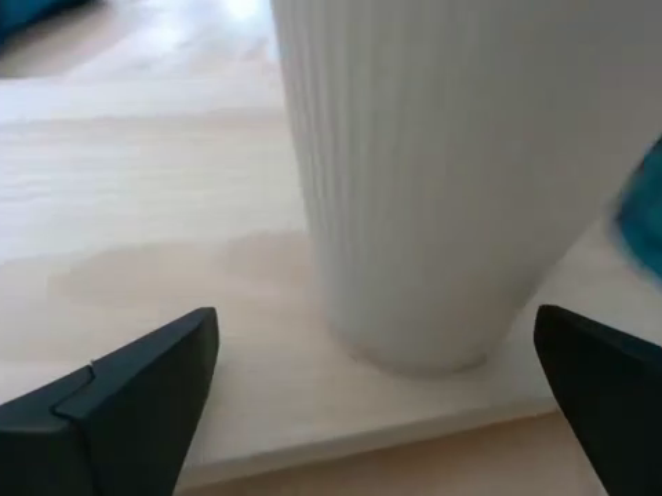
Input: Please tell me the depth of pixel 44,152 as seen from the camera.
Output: 176 millimetres.
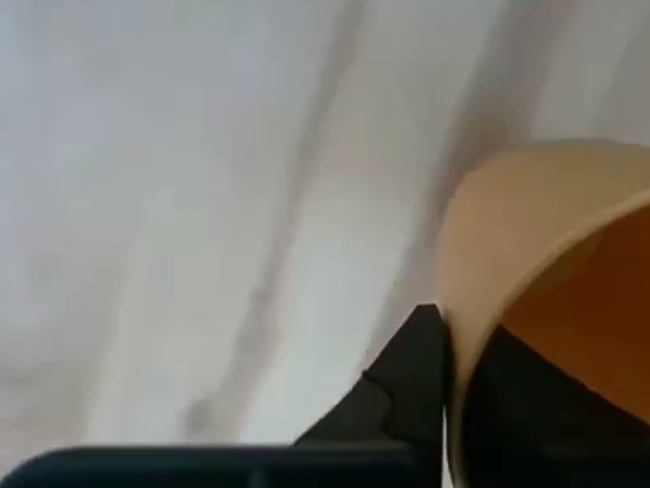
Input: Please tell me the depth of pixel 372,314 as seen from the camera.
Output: 209 millimetres.
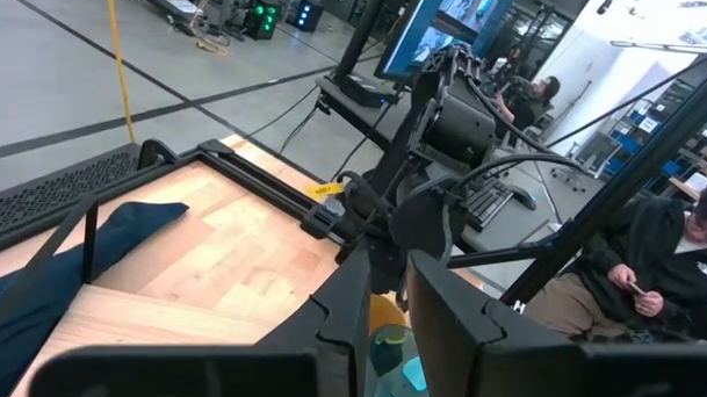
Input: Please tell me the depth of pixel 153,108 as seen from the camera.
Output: 2714 millimetres.
